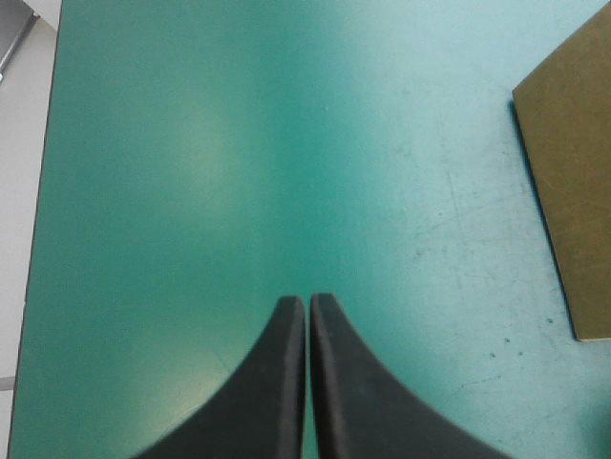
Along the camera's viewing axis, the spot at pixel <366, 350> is 89 mm out.
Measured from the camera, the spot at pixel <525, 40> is 347 mm away.
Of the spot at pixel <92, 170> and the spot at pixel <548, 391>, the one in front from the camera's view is the spot at pixel <548, 391>.
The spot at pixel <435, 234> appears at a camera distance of 321 mm.
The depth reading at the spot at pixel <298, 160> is 352 mm.
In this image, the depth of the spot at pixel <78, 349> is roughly 336 mm.
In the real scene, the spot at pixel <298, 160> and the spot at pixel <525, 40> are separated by 187 mm, point to point.
